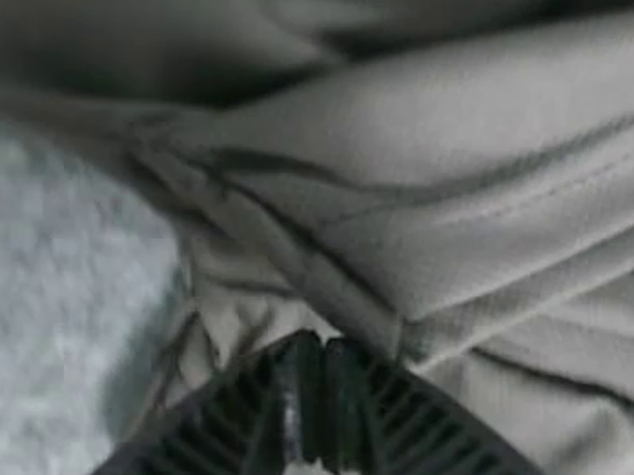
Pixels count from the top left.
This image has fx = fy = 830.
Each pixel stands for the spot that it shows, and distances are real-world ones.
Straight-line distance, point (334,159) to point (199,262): 3.4 cm.
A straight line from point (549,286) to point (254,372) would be 5.1 cm long.
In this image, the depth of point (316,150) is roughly 13.7 cm.
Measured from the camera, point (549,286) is 13.6 cm away.
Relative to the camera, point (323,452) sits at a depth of 12.2 cm.
